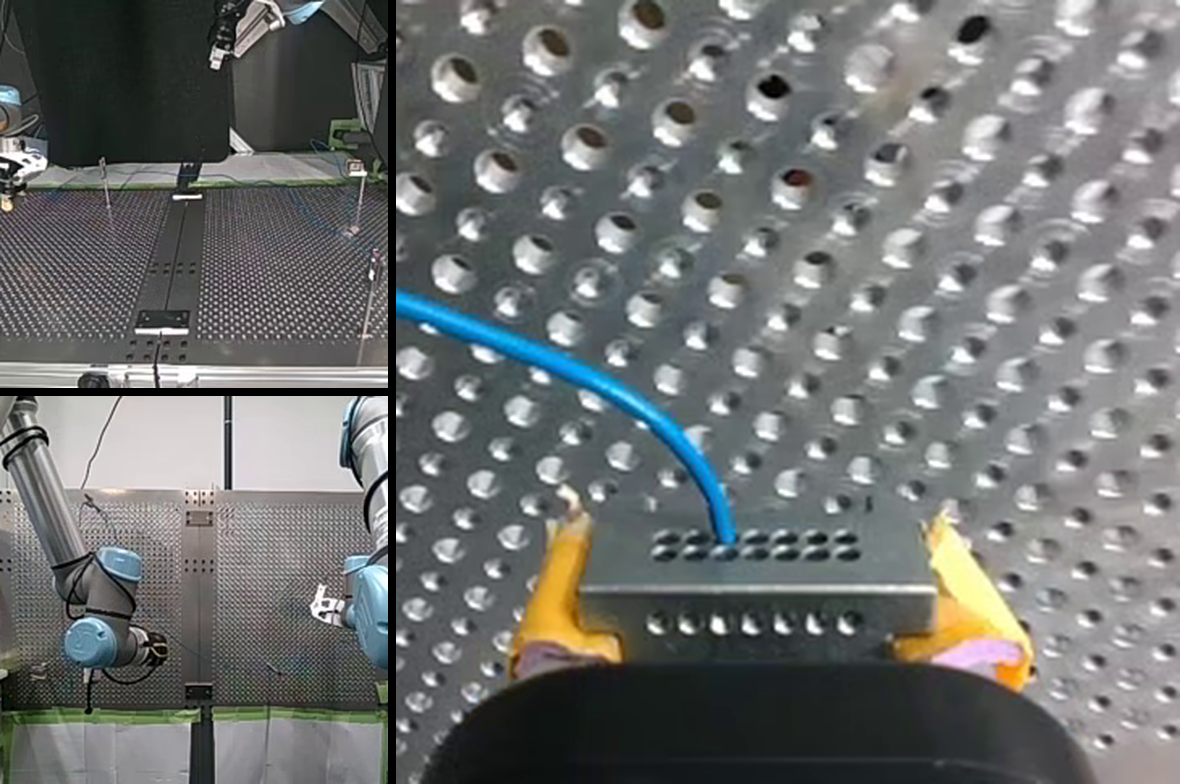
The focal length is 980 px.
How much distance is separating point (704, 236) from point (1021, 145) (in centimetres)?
6.9

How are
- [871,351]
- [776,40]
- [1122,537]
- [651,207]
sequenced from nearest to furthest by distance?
[776,40], [651,207], [871,351], [1122,537]

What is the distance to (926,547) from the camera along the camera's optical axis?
128 millimetres

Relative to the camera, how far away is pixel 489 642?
29.7 cm

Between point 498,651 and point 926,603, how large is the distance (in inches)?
8.51

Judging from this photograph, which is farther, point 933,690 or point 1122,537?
point 1122,537

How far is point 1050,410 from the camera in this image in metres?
0.246

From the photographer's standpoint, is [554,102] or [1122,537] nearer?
[554,102]

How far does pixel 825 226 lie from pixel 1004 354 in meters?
0.054

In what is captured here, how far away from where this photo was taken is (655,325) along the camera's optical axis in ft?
0.760

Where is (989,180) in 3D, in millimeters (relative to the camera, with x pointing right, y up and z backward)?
(42, 44, -211)

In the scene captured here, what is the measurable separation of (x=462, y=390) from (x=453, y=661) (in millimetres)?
106

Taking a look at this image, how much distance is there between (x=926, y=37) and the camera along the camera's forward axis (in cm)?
19.4

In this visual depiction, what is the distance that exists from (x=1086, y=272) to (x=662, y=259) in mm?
95

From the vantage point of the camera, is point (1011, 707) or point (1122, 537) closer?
point (1011, 707)

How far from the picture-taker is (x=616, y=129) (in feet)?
0.668

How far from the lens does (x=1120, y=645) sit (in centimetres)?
29.6

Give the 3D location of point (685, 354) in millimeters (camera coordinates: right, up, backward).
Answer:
(-25, 9, -236)

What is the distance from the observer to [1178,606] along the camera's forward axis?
0.285m

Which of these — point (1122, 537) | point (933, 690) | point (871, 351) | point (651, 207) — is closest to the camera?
point (933, 690)

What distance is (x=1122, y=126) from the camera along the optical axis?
20.4 cm

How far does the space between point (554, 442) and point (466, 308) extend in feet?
0.141

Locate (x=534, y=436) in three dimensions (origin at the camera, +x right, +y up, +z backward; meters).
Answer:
(-0.065, -0.011, -0.251)
